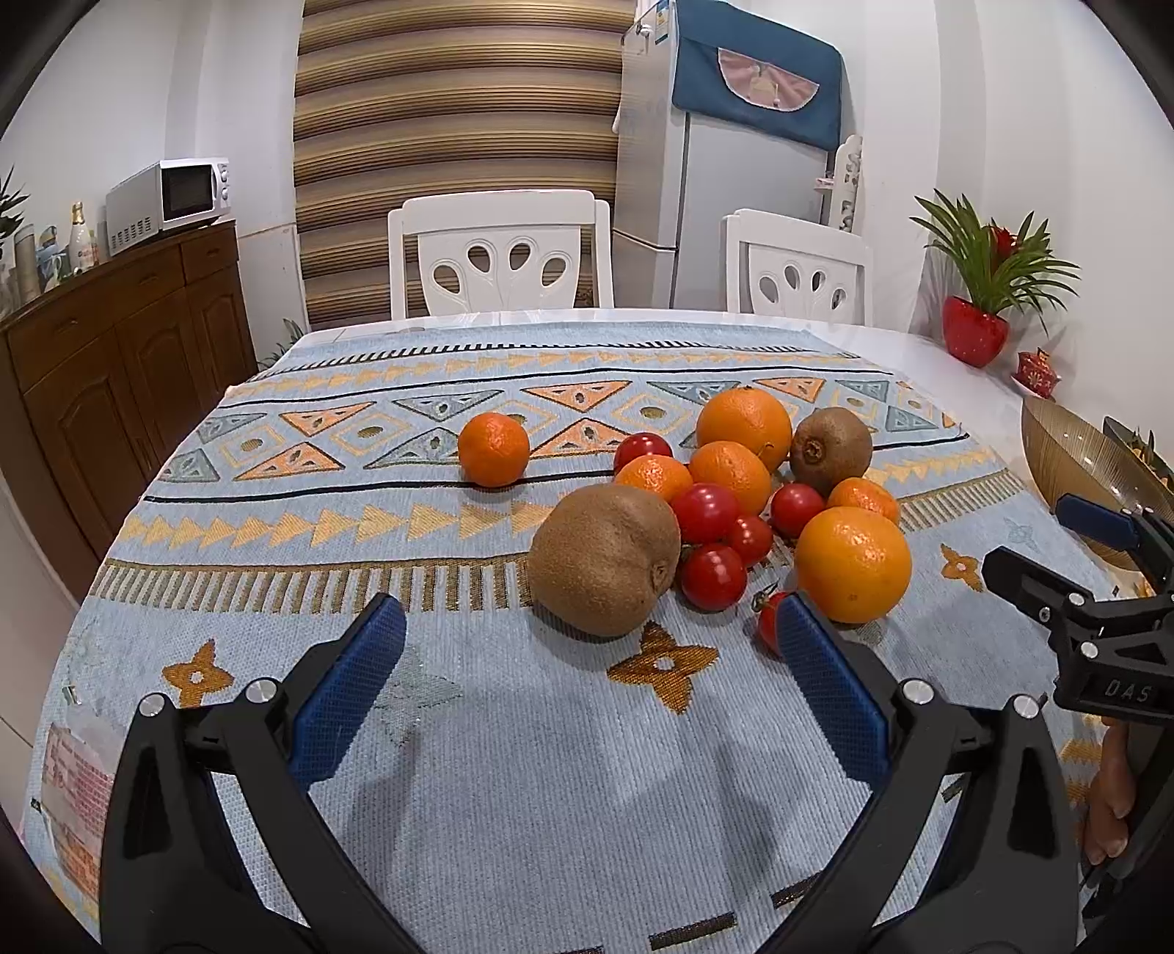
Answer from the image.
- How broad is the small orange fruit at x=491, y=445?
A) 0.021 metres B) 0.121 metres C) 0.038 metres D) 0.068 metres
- C
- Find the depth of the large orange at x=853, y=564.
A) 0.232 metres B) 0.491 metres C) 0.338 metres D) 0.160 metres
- D
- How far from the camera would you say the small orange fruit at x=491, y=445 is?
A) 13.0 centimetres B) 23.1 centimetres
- B
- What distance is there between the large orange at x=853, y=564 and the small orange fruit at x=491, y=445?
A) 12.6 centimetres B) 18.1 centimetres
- B
